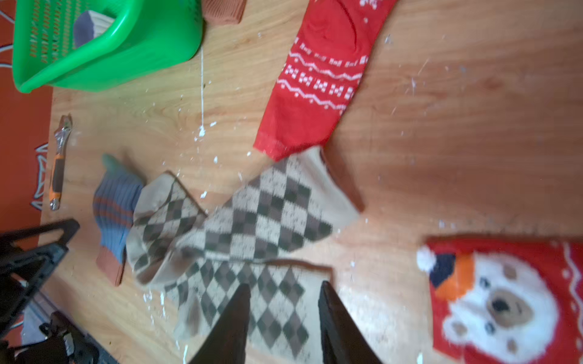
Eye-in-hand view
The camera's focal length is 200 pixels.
### Depth to the bear sock @ (504,299), please. In cm, please. Answer in a sentence.
The bear sock @ (504,299) sits about 12.4 cm away.

### More than 30 cm between the camera and the surface at (411,42)?
No.

### Please tell me the depth of the surface at (528,165) as seen from the camera. In cm, please. Tell me briefly.
Somewhere near 12.9 cm.

### I'd like the distance from the camera to the surface at (122,79). In cm, please. Answer in a sentence.
The camera is 33.8 cm from the surface at (122,79).

### Please report the distance between the lens and the surface at (370,306). In cm, please. Tell me briefly.
Maybe 16.7 cm.

### Distance from camera: which is greater, the surface at (302,97) or the surface at (54,325)? Answer in a sentence.
It's the surface at (54,325).

### What's the range from the camera to the surface at (71,163)? In cm, please. Answer in a sentence.
That's 45.2 cm.

### How far is the bear sock @ (504,299) located from the surface at (411,42)? In cm, please. Answer in a sentence.
I'd say 17.9 cm.

